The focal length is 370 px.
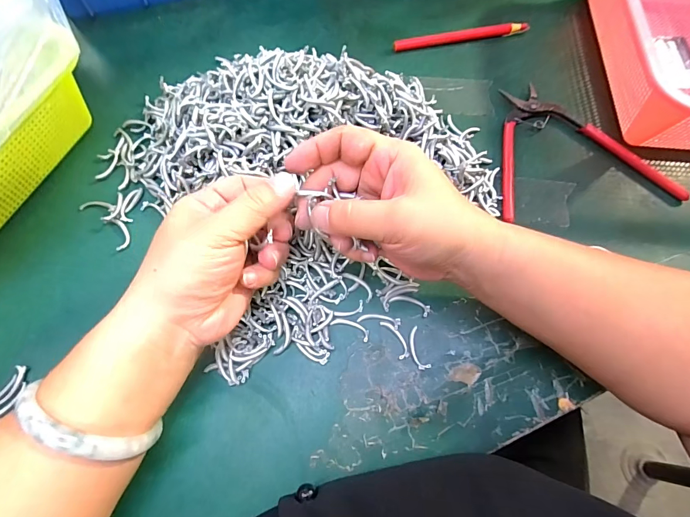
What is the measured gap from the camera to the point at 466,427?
24.2 cm

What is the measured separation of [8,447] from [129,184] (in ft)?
0.67

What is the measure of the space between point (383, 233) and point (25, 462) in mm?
197

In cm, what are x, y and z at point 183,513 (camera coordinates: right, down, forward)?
(-9.7, 15.3, 22.0)

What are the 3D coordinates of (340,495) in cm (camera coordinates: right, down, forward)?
(-0.2, 12.3, 19.1)

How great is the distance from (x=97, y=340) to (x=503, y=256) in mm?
219

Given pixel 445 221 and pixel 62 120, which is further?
pixel 62 120

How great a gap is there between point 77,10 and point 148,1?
68mm

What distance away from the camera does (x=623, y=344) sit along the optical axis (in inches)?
8.07

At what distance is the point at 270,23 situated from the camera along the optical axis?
388 millimetres

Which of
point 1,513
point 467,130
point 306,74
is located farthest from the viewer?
point 467,130

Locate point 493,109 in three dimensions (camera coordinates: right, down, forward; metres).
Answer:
(0.138, -0.138, 0.342)

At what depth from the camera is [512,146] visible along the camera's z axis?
1.041 feet

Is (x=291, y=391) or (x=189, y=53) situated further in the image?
(x=189, y=53)

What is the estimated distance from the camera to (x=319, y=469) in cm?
23.2

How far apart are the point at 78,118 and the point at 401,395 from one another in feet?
1.12

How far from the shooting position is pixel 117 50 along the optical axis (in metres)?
0.37

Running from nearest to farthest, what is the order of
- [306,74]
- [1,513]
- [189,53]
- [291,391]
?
1. [1,513]
2. [291,391]
3. [306,74]
4. [189,53]

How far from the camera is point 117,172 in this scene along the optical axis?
0.31 metres

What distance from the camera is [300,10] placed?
39.3 cm

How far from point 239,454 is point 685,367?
260 millimetres

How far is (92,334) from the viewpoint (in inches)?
7.35
